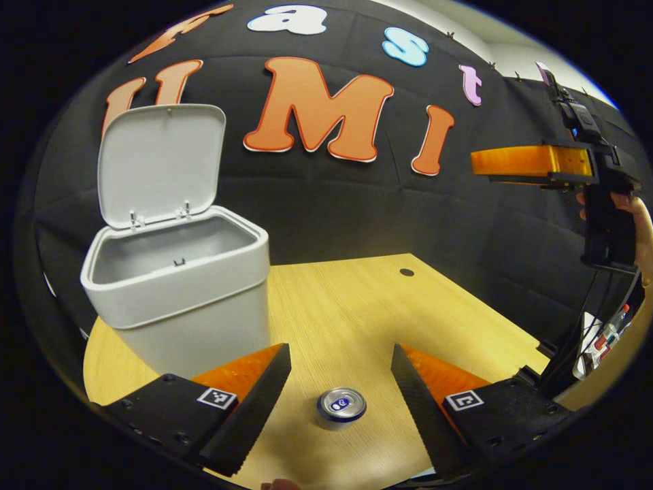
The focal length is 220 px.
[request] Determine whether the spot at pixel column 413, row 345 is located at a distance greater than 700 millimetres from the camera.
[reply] no
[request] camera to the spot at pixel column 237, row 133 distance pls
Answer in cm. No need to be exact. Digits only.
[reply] 43
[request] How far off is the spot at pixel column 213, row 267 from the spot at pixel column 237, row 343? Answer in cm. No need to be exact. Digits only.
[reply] 14
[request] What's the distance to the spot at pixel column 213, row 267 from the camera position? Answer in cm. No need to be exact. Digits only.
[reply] 19
